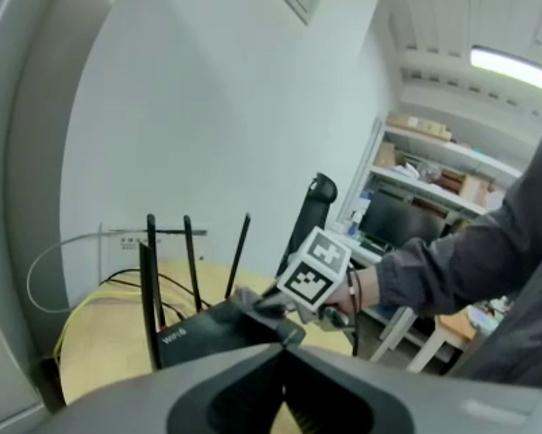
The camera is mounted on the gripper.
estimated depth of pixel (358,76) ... 50.7 in
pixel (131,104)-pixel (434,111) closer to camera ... pixel (131,104)
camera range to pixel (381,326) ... 70.0 in
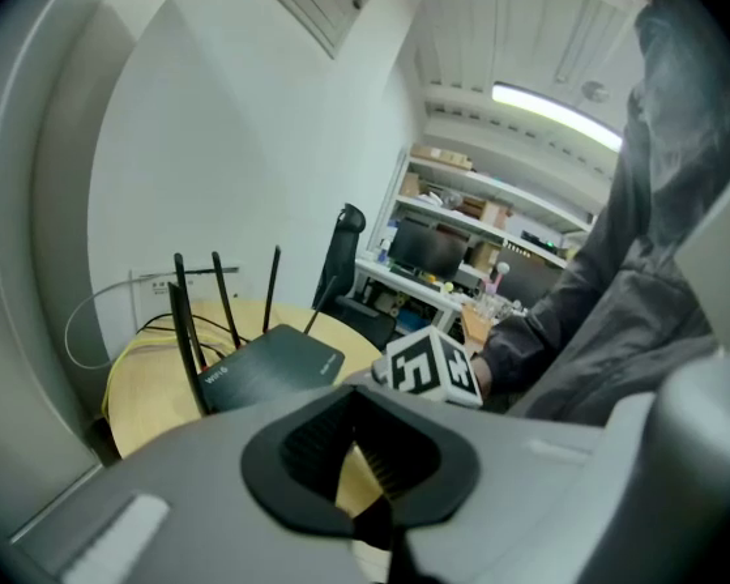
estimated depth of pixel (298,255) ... 31.5 in
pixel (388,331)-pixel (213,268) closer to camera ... pixel (213,268)
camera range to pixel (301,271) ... 33.9 in
